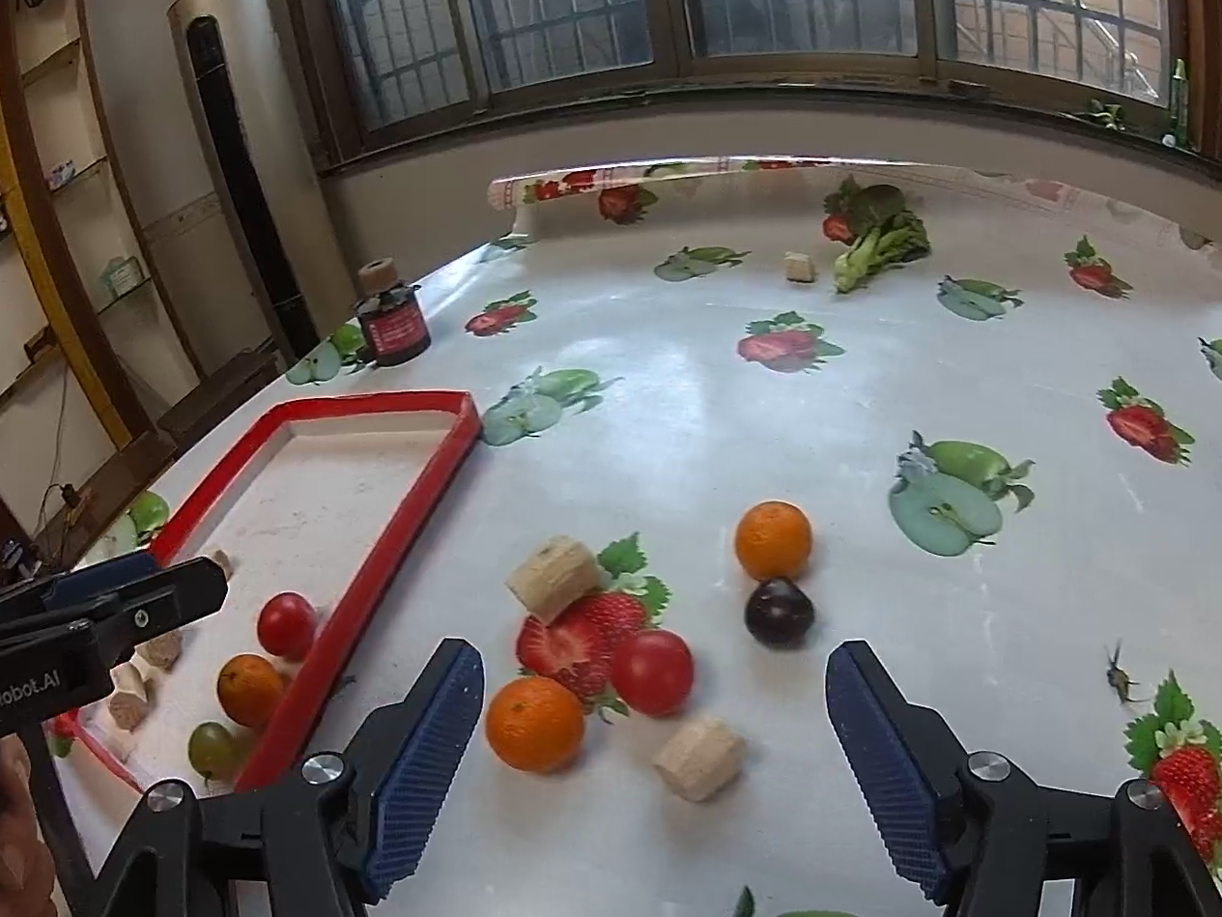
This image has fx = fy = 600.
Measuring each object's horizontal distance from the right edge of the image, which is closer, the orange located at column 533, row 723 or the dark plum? The dark plum
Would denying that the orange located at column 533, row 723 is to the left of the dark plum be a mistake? Yes
